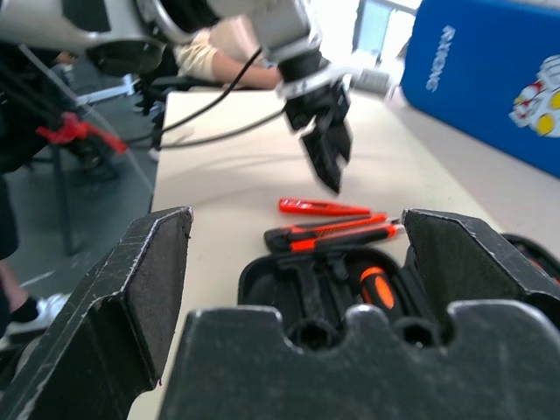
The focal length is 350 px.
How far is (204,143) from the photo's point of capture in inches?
19.23

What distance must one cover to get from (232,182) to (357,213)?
0.152m

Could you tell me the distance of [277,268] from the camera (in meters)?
0.300

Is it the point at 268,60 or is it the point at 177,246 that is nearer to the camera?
the point at 177,246

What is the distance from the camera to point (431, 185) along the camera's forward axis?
0.437 meters

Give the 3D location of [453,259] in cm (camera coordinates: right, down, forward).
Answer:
(3.9, 1.2, 7.7)

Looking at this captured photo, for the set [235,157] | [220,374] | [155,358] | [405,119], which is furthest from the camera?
[405,119]

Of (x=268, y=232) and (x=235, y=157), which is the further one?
(x=235, y=157)

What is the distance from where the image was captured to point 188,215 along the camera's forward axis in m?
0.100

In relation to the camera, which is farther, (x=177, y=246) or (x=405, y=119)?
(x=405, y=119)

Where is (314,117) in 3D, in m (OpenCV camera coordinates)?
(0.036, -0.090, 0.350)

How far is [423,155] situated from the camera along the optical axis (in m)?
0.495

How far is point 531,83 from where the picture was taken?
17.87 inches

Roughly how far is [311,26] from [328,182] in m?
0.141

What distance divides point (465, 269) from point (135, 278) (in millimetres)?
65

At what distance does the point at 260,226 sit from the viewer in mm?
367

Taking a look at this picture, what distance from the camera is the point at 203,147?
48.1cm

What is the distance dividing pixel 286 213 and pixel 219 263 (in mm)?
98

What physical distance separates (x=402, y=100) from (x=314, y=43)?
39.6 centimetres

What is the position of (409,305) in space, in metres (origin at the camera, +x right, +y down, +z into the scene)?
(0.101, 0.076, 0.271)

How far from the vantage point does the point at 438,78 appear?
557 mm

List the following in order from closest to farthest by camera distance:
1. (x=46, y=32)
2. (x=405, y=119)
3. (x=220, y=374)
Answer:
(x=220, y=374) → (x=46, y=32) → (x=405, y=119)

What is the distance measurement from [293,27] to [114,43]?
0.497 ft
